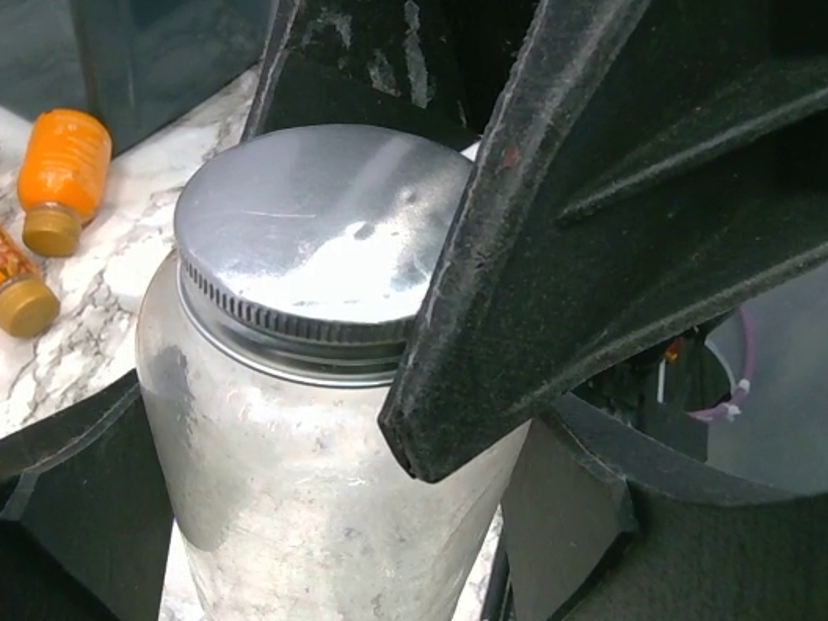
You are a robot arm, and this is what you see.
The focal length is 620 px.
Q: If the cap located at column 25, row 306 and the lid located at column 311, row 228 were slid sideways until both sat on one line of sight from the camera, which would be hidden behind the other, the lid located at column 311, row 228 or the cap located at column 25, row 306?
A: The cap.
Q: Does nudging the cap located at column 25, row 306 on its right side, as the camera sees it, move it farther or closer, relative to the lid located at column 311, row 228?
A: Farther.
Q: If the cap located at column 25, row 306 and the lid located at column 311, row 228 swapped places, which one would move leftward in the picture, the lid located at column 311, row 228 or the cap located at column 25, row 306?
A: The lid.
Q: Does reaching the lid located at column 311, row 228 with the camera take a longer move than reaching the cap located at column 25, row 306?
A: No.
